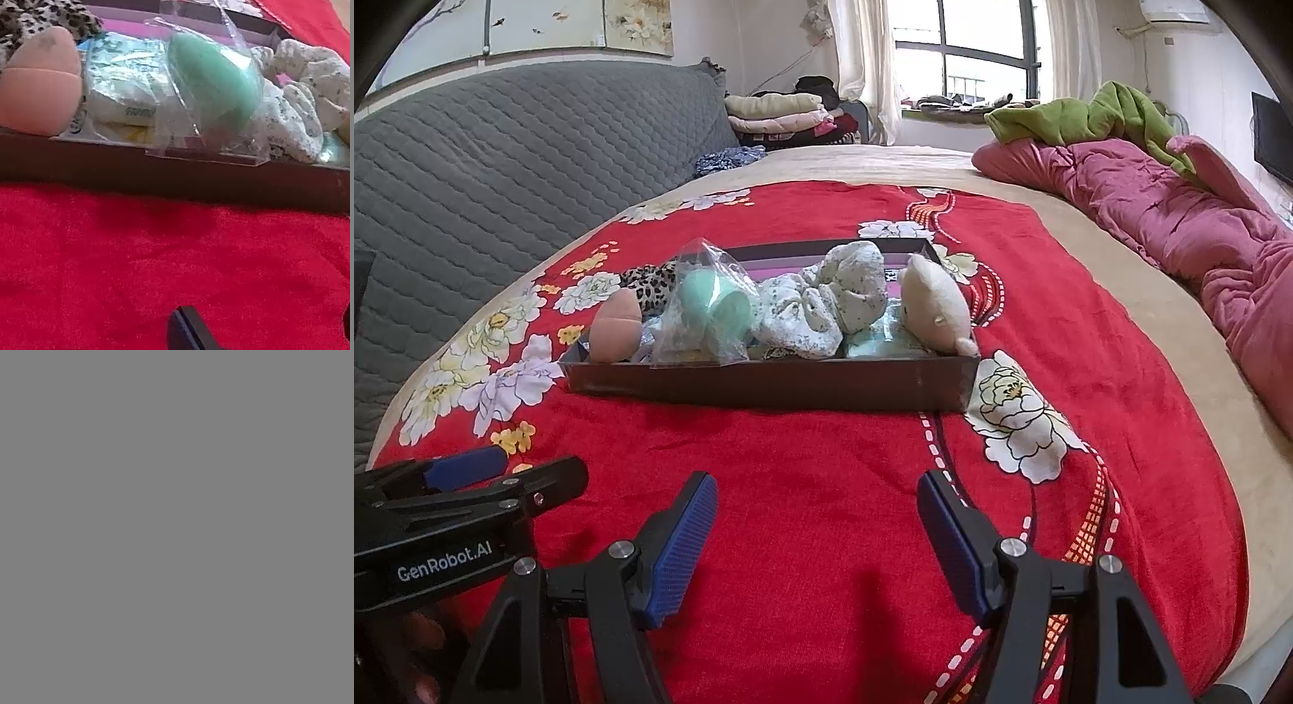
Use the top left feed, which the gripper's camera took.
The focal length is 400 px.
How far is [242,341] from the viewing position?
0.576 ft

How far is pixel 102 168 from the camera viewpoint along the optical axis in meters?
0.192

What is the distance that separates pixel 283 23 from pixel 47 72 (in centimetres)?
39.4

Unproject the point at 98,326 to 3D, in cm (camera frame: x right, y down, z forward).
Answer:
(-3.0, 6.4, 15.7)

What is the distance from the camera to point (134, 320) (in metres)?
0.164

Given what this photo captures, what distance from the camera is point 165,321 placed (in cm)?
17.0

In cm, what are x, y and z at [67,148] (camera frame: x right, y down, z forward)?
(-5.0, -1.2, 17.9)

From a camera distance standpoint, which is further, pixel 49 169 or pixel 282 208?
pixel 282 208

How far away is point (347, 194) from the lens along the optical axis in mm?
250

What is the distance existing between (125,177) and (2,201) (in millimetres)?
62

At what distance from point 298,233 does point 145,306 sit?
10.8cm

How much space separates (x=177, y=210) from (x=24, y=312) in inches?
3.73

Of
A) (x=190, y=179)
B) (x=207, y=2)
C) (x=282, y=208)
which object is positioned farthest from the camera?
(x=207, y=2)

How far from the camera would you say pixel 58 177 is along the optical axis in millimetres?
190

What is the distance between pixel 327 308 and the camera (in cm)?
20.5

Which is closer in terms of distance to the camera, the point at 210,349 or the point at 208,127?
the point at 210,349

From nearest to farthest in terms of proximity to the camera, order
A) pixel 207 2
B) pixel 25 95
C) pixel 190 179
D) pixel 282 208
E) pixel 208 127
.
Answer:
pixel 25 95 → pixel 208 127 → pixel 190 179 → pixel 282 208 → pixel 207 2

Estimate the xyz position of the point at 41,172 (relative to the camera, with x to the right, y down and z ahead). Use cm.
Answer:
(-6.5, -0.2, 18.6)

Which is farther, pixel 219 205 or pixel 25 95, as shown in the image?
pixel 219 205

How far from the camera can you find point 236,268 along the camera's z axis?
200 millimetres

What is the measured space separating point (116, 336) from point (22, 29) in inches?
6.38

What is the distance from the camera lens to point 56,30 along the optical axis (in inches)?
6.79

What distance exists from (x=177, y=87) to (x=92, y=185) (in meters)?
0.064
